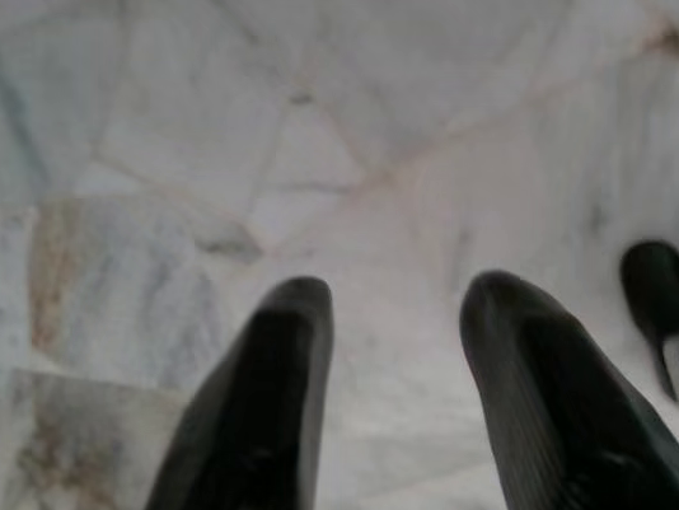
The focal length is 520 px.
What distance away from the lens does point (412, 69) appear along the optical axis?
697 mm

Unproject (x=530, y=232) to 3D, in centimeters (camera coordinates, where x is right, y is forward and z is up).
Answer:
(24.3, 64.6, 2.8)

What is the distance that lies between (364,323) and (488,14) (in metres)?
0.442

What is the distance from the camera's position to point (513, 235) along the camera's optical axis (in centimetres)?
65.4

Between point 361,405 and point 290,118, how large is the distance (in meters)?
0.434

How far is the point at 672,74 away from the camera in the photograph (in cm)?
58.5

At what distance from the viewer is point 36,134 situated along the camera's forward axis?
38.19 inches

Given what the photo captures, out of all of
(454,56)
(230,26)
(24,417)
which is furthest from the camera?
(24,417)

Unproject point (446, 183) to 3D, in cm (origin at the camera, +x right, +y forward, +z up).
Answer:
(14.3, 68.3, 9.3)

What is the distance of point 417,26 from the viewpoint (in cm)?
69.4

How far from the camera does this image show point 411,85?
0.698 metres

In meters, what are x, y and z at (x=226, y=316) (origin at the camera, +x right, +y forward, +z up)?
(-0.178, 0.831, -0.098)

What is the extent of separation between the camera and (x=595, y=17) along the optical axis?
61.2cm

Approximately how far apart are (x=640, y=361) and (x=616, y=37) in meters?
0.391

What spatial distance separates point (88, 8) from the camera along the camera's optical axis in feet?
3.028

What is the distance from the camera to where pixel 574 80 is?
62.2cm

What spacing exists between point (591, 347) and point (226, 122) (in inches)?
31.82

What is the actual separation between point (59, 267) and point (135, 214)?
19.6cm

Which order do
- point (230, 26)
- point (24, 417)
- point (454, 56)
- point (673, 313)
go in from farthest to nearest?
point (24, 417)
point (230, 26)
point (454, 56)
point (673, 313)

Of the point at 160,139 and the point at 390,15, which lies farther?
the point at 160,139

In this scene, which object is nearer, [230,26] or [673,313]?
[673,313]

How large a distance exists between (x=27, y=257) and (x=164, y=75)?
433 mm

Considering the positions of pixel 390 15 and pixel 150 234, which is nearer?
pixel 390 15
